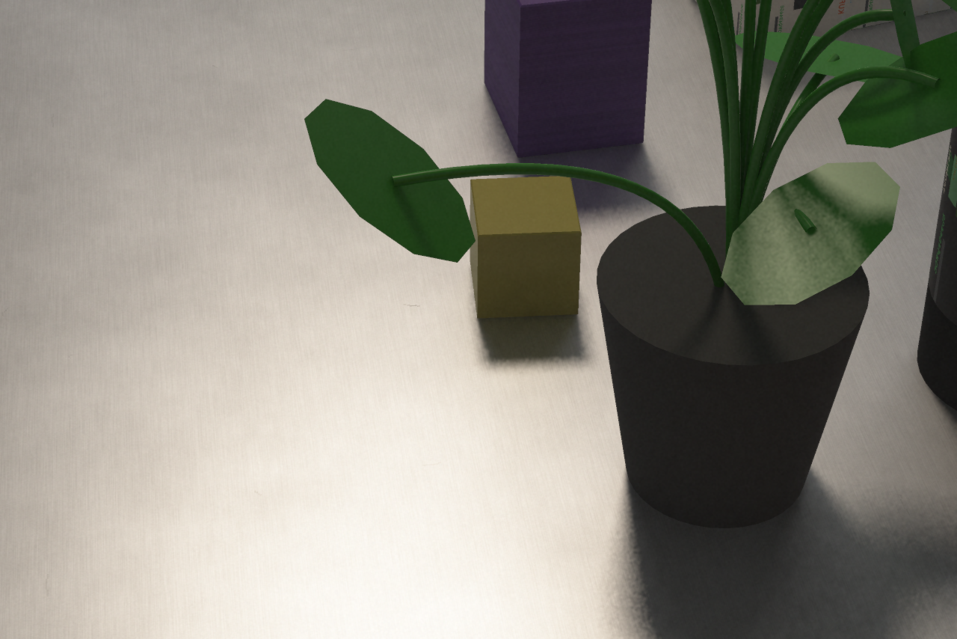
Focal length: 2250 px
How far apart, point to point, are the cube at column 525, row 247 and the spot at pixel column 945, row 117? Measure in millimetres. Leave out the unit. 273
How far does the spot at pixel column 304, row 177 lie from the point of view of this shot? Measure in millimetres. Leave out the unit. 1073
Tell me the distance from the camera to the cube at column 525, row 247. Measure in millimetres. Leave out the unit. 962
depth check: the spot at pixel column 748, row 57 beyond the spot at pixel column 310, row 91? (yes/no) No
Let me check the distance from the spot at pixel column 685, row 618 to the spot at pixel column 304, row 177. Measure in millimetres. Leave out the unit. 337
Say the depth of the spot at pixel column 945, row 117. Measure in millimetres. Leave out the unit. 725
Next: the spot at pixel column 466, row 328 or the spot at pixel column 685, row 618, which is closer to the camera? spot at pixel column 685, row 618
